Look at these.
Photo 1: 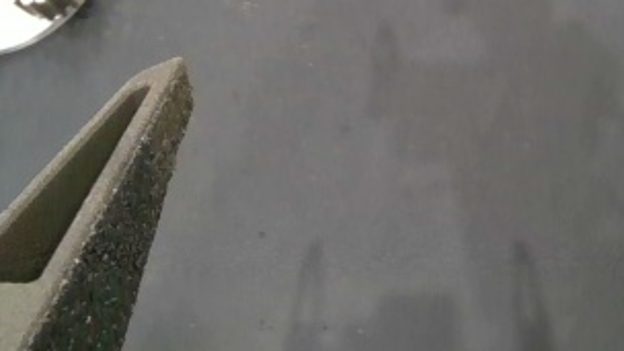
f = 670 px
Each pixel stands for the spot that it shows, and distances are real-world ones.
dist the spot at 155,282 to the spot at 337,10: 17 centimetres.
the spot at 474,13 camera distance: 36 centimetres.
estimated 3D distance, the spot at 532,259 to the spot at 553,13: 14 centimetres.
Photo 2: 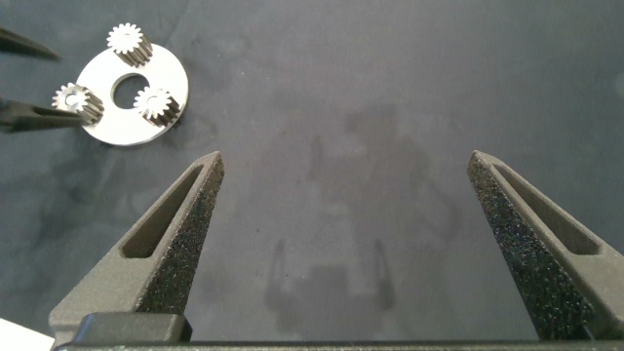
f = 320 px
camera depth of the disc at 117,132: 37 centimetres.
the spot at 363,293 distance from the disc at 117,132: 34 centimetres.
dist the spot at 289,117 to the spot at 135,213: 21 centimetres.
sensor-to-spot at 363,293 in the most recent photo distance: 33 centimetres.
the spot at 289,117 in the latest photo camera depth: 38 centimetres.
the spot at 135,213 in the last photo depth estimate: 36 centimetres.
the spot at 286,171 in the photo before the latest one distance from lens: 36 centimetres.
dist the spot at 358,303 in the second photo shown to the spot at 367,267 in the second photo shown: 4 centimetres.
